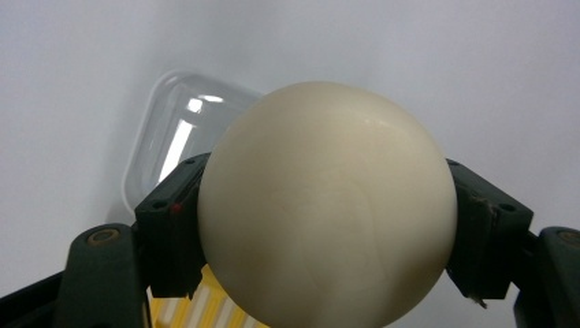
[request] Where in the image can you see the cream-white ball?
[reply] column 326, row 205
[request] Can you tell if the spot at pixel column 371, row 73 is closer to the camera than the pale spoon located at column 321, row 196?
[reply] No pale spoon visible.
